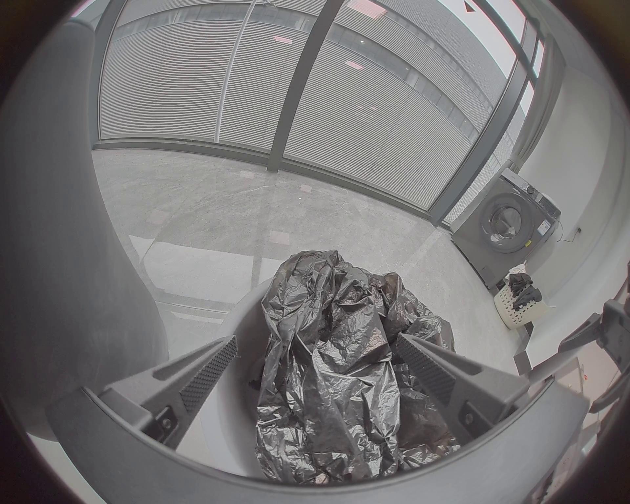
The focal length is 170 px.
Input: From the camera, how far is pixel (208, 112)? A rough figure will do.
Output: I'd say 27 in.
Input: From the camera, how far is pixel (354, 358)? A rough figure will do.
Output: I'd say 4 in.
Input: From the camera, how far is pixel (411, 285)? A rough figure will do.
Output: I'd say 24 in.
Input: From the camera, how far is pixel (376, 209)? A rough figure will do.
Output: I'd say 40 in.
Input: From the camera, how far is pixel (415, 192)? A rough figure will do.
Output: I'd say 48 in.
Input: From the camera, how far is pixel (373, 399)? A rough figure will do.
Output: I'd say 3 in.
